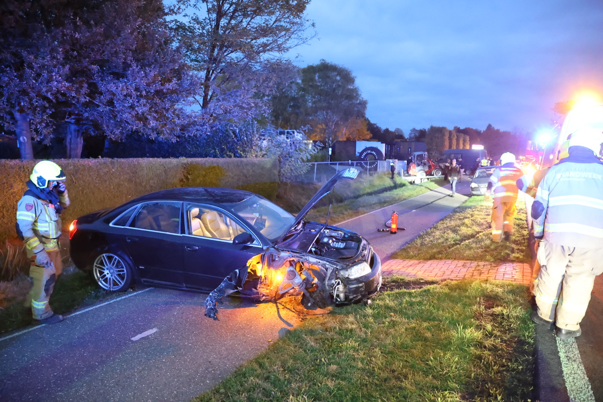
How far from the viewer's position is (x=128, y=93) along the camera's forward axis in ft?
32.7

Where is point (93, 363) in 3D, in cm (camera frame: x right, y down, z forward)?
(-201, 157, 370)

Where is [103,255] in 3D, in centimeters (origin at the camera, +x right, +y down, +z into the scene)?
(-282, 78, 543)

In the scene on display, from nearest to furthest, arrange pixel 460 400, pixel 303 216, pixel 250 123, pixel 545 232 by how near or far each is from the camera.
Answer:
pixel 460 400 < pixel 545 232 < pixel 303 216 < pixel 250 123

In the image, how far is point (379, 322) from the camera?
4246 mm

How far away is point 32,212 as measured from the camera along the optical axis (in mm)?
4289

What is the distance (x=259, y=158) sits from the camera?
15.1 metres

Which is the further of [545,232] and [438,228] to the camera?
[438,228]

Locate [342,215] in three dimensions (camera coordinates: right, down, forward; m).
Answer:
(1.32, 0.46, 12.20)

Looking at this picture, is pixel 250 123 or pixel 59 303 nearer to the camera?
pixel 59 303

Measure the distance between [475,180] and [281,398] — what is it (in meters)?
16.9

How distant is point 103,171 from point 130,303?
192 inches

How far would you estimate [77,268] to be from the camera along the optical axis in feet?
20.7

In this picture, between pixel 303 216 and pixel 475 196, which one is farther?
pixel 475 196

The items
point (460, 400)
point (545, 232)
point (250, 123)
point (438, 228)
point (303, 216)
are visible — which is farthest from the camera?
point (250, 123)

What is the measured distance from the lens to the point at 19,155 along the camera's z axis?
16.2 m

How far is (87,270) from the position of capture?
18.2 ft

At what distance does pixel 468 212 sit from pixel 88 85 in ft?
37.6

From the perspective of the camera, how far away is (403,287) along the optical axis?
5.45 m

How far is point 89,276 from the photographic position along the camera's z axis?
5.62 meters

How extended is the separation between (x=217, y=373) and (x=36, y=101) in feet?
27.9

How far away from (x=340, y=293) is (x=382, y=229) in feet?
18.1

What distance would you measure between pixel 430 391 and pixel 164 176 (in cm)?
941
